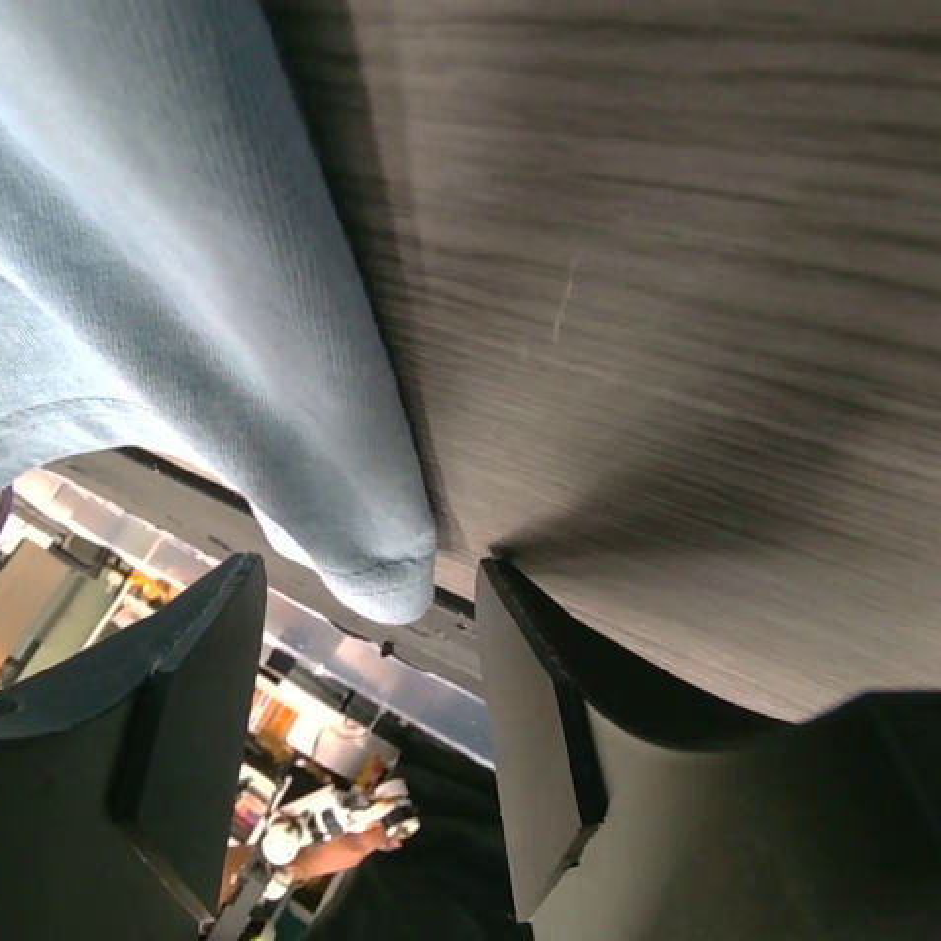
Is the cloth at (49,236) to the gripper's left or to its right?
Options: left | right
left
